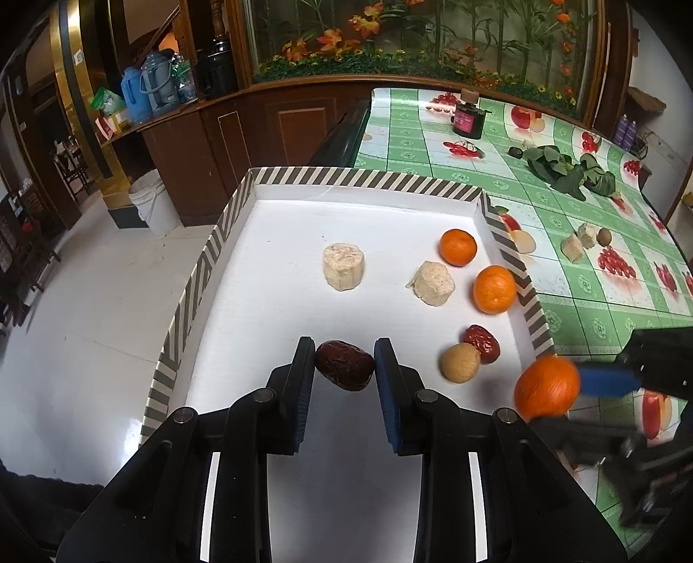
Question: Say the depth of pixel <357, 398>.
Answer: It's 14.2 cm away.

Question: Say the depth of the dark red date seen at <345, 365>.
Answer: It's 11.2 cm away.

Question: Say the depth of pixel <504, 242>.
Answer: It's 18.9 cm away.

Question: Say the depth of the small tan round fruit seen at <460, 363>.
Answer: It's 13.6 cm away.

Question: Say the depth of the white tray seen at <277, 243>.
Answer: It's 21.2 cm away.

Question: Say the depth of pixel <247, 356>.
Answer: It's 15.3 cm away.

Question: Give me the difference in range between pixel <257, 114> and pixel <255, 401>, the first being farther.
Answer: Estimated 98.8 cm.

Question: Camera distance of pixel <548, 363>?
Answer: It's 8.5 cm away.

